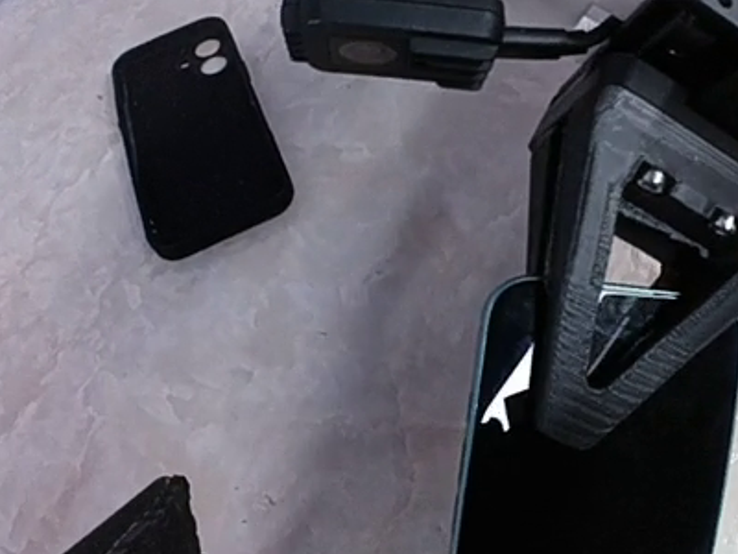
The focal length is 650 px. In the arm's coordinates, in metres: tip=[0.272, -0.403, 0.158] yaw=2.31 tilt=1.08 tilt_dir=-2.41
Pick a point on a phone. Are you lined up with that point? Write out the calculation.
Phone: pixel (209, 174)
Spot straight below the gripper: (469, 546)
Error right in the image ≈ -0.126 m
Error up in the image ≈ 0.175 m
Image right, in the arm's axes = (cos(yaw), sin(yaw)) = (cos(2.31), sin(2.31)) = (-0.674, 0.739)
Image up, in the arm's axes = (-sin(yaw), cos(yaw)) = (-0.739, -0.674)
Move = error right * image right + error up * image up = -0.126 * (-0.674, 0.739) + 0.175 * (-0.739, -0.674) = (-0.044, -0.211) m
Target = tip + move = (0.272, -0.403) + (-0.044, -0.211) = (0.228, -0.614) m
Length of the move = sqrt((-0.044)^2 + (-0.211)^2) = 0.216 m
Lined up (within 0.02 m)? 0.216 >= 0.02, so no
